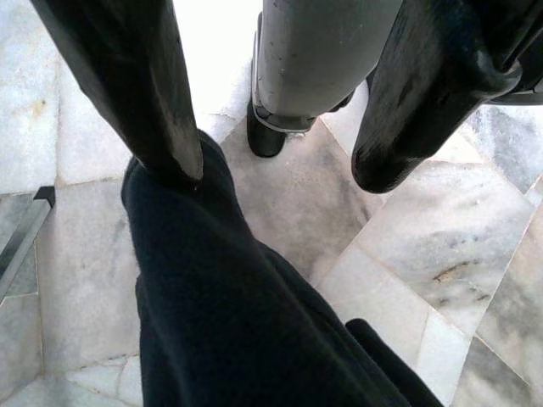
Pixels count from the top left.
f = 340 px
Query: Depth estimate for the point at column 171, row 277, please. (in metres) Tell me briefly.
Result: Close to 0.076 metres.
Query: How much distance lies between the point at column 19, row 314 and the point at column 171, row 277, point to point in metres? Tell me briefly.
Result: They're about 0.646 metres apart.
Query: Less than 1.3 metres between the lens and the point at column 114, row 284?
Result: yep
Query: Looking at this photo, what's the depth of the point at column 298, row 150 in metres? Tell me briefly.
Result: The depth is 0.631 metres.
